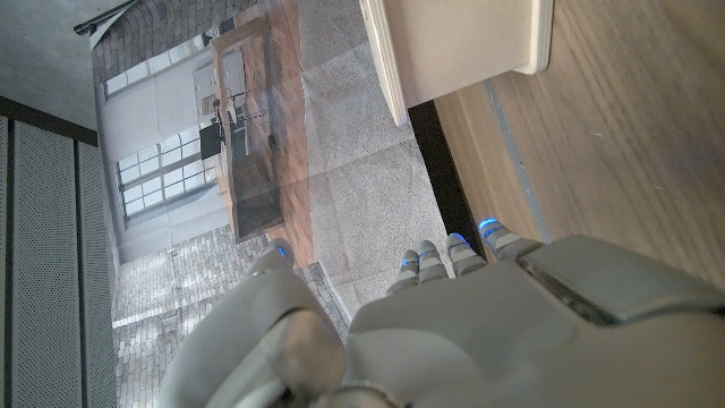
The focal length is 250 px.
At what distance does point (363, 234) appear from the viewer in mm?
494

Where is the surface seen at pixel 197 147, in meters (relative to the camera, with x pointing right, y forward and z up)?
(-0.407, 0.615, 0.155)

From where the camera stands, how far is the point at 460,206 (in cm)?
50.4

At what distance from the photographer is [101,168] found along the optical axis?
0.675 metres

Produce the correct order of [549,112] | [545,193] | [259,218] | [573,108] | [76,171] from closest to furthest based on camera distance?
1. [573,108]
2. [549,112]
3. [545,193]
4. [259,218]
5. [76,171]

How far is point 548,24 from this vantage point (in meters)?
0.163

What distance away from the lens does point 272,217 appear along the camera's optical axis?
543 mm

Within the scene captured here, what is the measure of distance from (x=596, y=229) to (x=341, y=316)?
1.325ft

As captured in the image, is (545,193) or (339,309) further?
(339,309)

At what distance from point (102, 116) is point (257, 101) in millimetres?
492

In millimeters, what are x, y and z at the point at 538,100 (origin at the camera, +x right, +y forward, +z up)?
(138, 198, 84)

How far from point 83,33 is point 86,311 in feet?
3.185

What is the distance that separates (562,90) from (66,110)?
1.811 m

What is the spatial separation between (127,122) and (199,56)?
260 millimetres

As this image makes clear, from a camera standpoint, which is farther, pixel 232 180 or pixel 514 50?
pixel 232 180

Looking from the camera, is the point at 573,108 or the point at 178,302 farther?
the point at 178,302

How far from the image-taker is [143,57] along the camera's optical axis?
27.87 inches

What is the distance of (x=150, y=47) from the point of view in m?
0.708

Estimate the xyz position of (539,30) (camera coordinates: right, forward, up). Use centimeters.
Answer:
(11.6, 16.5, 11.2)

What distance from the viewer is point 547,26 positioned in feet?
0.537

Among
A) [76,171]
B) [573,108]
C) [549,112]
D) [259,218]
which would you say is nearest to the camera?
[573,108]

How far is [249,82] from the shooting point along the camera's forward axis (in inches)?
24.04

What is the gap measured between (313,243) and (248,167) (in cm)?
23.0
